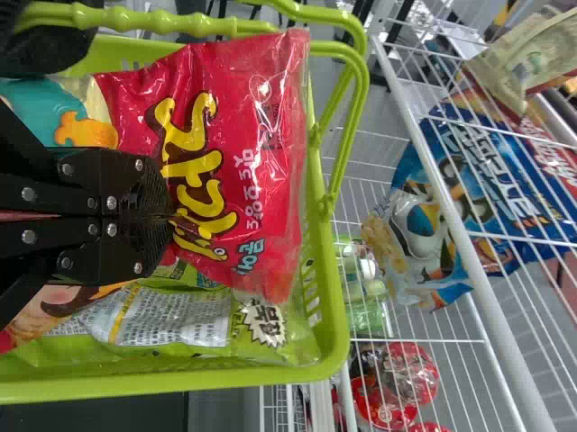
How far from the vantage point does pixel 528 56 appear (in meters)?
0.416

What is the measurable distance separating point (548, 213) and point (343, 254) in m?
0.484

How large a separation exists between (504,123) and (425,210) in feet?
0.497

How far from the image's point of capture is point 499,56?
1.480 ft

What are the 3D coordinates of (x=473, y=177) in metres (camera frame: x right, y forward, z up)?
(0.242, 0.472, 0.048)

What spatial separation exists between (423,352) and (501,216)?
0.283m

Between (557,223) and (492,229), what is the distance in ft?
0.222

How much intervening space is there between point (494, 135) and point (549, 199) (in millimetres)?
106

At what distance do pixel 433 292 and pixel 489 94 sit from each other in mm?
290

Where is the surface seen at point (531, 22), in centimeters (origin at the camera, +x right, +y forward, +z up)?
(29.4, 43.3, 23.6)

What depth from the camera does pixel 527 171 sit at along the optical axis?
44.3cm

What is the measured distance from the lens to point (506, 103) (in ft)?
1.463

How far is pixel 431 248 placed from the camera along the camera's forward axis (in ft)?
1.639

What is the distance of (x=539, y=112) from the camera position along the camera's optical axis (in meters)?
0.495

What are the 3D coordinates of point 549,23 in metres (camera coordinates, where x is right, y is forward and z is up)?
(0.298, 0.409, 0.222)

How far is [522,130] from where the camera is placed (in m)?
0.467

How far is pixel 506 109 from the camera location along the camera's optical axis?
0.450 meters

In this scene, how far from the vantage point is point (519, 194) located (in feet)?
1.428
